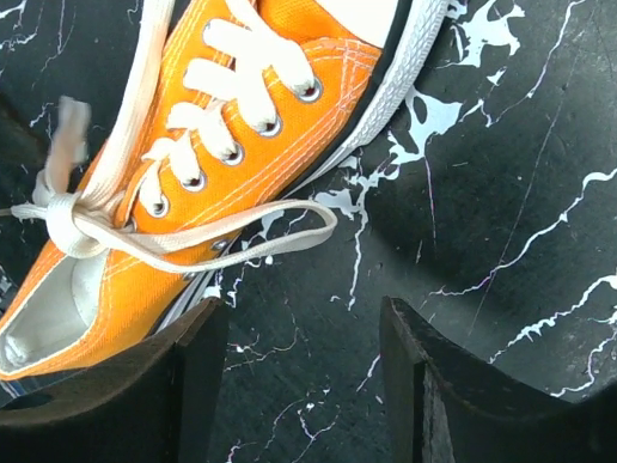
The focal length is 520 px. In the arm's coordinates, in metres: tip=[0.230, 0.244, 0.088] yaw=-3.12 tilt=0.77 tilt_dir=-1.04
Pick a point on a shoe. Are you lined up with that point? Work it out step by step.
Shoe: at (272, 86)
Spot straight below the gripper: (382, 254)
Error right in the image ≈ -0.020 m
Error up in the image ≈ 0.063 m
Image right, in the arm's axes = (cos(yaw), sin(yaw)) = (cos(-3.12), sin(-3.12)) = (-1.000, -0.022)
Image up, in the arm's axes = (-sin(yaw), cos(yaw)) = (0.022, -1.000)
Move = error right × image right + error up × image up = -0.020 × (-1.000, -0.022) + 0.063 × (0.022, -1.000) = (0.021, -0.063) m
Goal = tip + move = (0.230, 0.244) + (0.021, -0.063) = (0.251, 0.181) m
Distance to move = √(0.021² + (-0.063)²) = 0.066 m
Lined up (within 0.02 m)? 0.066 ≥ 0.02, so no
